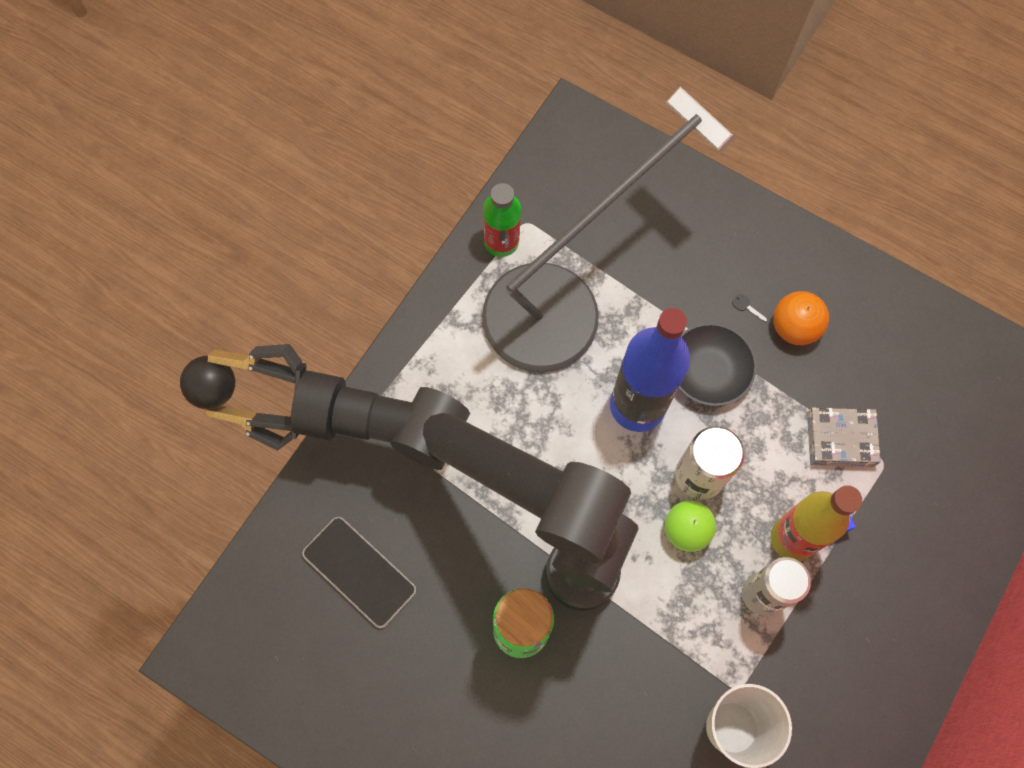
If I'm looking through this camera, how far away is the bowl at (717, 364)?
[a] 0.88 m
[b] 1.49 m
Answer: b
Could you tell me how far apart the can at (776, 587) and the ball at (207, 383) really are?
[a] 0.71 m
[b] 0.37 m
Answer: a
Please tell me whether the spot at (188, 10) or the ball at (207, 383) is farther from the camera.
[a] the ball at (207, 383)
[b] the spot at (188, 10)
Answer: b
